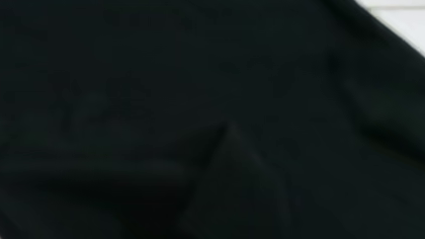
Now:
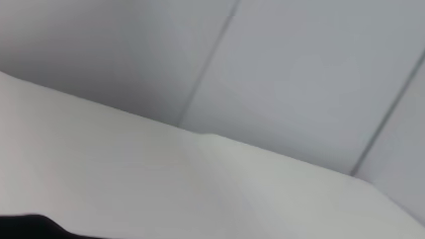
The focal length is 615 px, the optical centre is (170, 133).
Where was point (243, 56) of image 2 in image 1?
out of view
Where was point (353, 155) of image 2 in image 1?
out of view
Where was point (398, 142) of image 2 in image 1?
out of view
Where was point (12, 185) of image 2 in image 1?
out of view
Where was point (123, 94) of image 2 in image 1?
out of view
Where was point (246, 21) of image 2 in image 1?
out of view
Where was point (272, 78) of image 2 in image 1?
out of view
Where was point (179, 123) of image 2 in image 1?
out of view
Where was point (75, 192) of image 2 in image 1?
out of view
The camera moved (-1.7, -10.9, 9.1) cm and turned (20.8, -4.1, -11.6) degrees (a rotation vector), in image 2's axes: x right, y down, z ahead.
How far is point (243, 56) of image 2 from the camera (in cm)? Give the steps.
Match in image 1: out of view, so can't triangulate
Depth ≈ 103.3 cm
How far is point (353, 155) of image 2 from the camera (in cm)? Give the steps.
Match in image 1: out of view, so can't triangulate
Depth ≈ 120.2 cm
